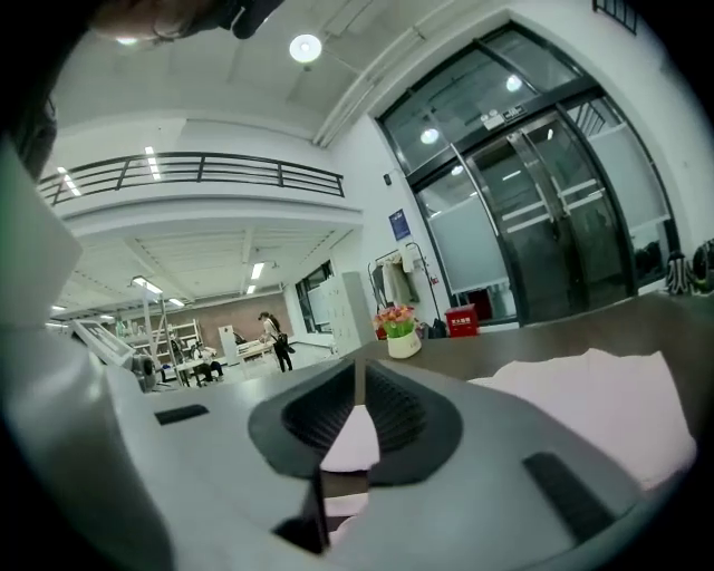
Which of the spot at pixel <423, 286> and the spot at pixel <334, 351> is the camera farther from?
spot at pixel <334, 351>
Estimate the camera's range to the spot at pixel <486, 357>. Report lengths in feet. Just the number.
1.2
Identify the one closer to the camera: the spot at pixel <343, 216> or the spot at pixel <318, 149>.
spot at pixel <343, 216>
